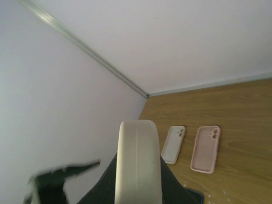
| the empty white case at x=173, y=145/the pink case at x=206, y=148 closer to camera | the pink case |
| the pink case at x=206, y=148 length estimate | 6.0 inches |
